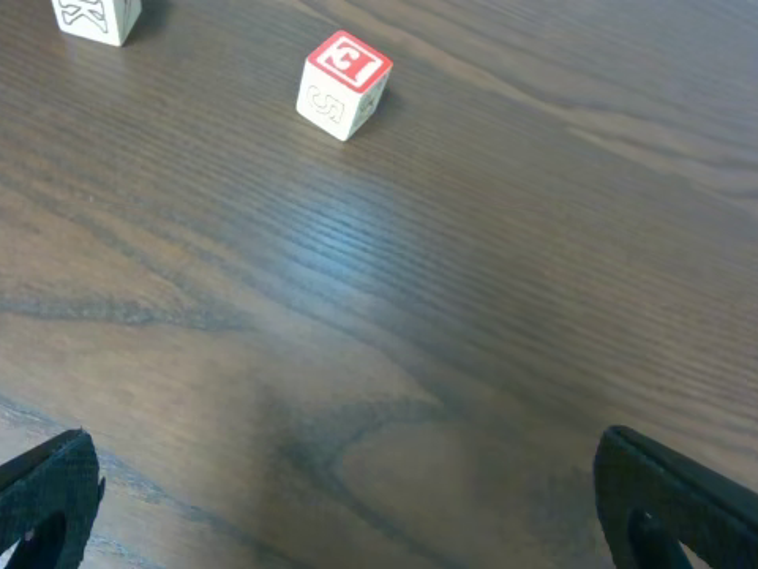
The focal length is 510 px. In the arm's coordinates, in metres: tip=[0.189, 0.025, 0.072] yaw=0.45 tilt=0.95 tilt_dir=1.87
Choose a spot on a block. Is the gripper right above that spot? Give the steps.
Block: at (348, 68)
Where the gripper would land: (282, 510)
Error right in the picture ≈ 0.013 m
Error up in the picture ≈ 0.172 m
Picture right, in the arm's axes = (cos(yaw), sin(yaw)) = (cos(0.45), sin(0.45)) = (0.900, 0.435)
Picture up, in the arm's axes = (-sin(yaw), cos(yaw)) = (-0.435, 0.900)
Move = error right * picture right + error up * picture up = 0.013 * (0.900, 0.435) + 0.172 * (-0.435, 0.900) = (-0.063, 0.160) m
Target = tip + move = (0.189, 0.025) + (-0.063, 0.160) = (0.126, 0.185) m
Length of the move = sqrt((-0.063)^2 + 0.160^2) = 0.172 m
Lined up (within 0.02 m)? 0.172 >= 0.02, so no
